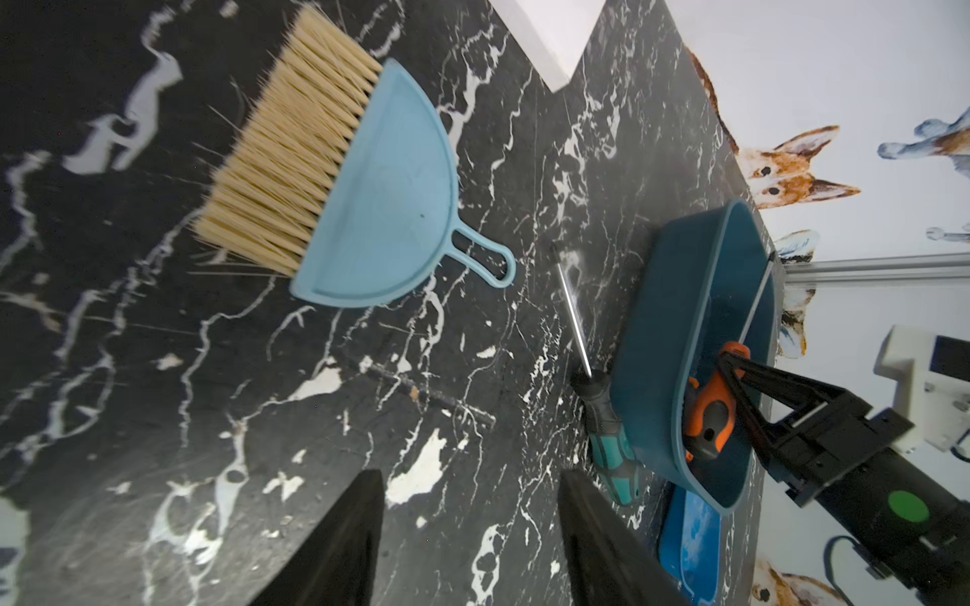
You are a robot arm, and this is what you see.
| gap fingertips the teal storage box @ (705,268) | 269 mm |
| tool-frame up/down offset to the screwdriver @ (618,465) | down by 133 mm |
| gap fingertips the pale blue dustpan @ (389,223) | 124 mm |
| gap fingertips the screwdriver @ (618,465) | 205 mm |
